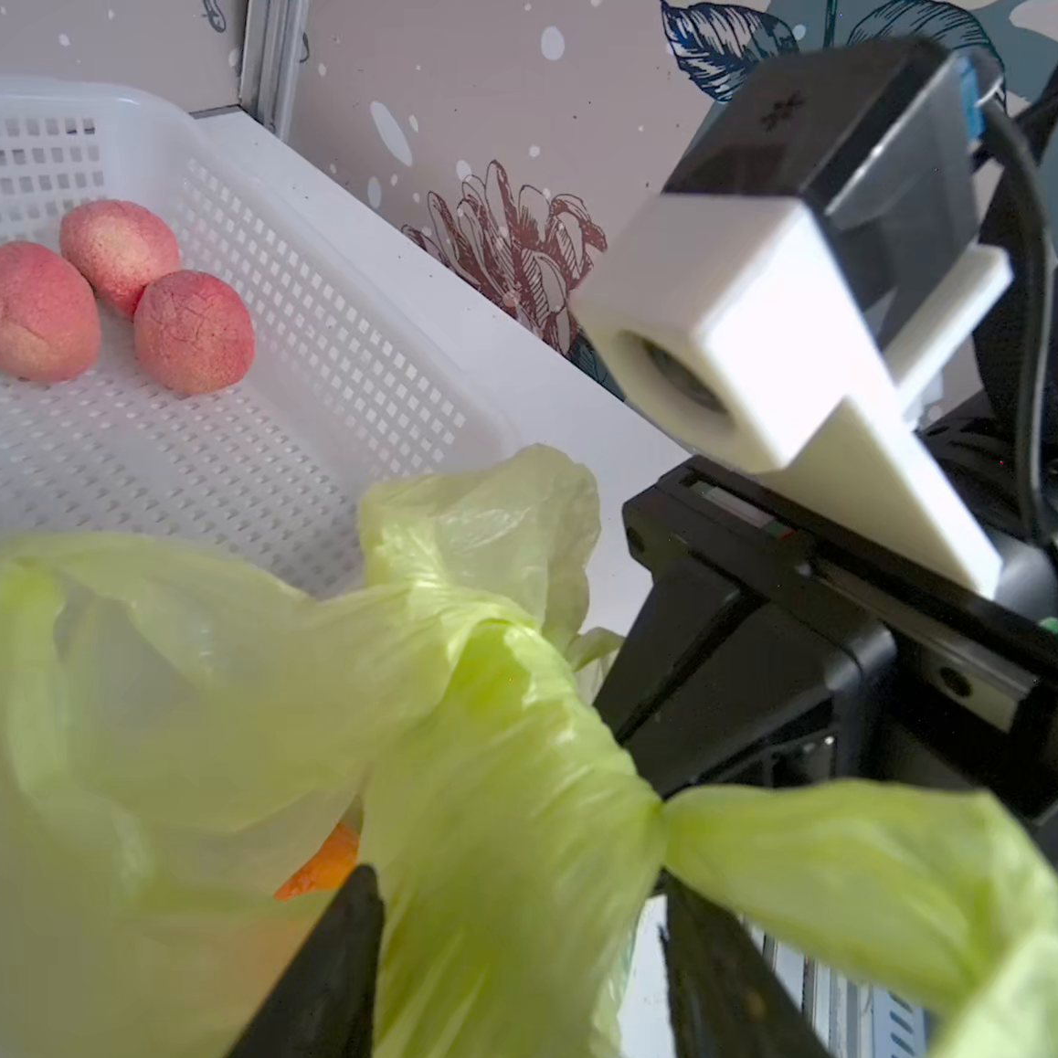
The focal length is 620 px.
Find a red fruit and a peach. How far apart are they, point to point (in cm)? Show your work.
Red fruit: pixel (195, 325), depth ≈ 36.2 cm
Peach: pixel (24, 302), depth ≈ 31.9 cm
Gap in the image plane ≈ 6.7 cm
Depth gap = 36.2 - 31.9 = 4.3 cm
Straight-line distance = sqrt(gap in the image plane^2 + depth gap^2) = sqrt(6.7^2 + 4.3^2) = 8.0 cm
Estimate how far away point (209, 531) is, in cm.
35.5
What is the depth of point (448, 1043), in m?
0.09
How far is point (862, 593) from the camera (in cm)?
12.5
